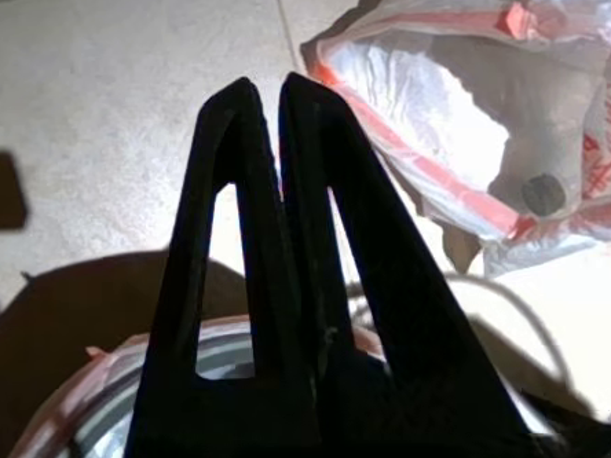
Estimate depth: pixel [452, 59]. The z-distance from the camera to pixel [452, 59] is 27.7in.
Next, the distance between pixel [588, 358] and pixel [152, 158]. The distance from pixel [588, 358] to pixel [152, 158] is 15.3in.
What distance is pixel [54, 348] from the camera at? The z-distance from the camera to pixel [54, 348] is 26.9in.
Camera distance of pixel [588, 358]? The picture puts pixel [588, 358] at a depth of 30.3in.
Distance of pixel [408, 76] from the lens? The range from the camera to pixel [408, 76] is 28.0in.
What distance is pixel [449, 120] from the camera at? Looking through the camera, pixel [449, 120] is about 28.2in away.
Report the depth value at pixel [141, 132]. The estimated depth of pixel [141, 132] from the camera is 27.1in.
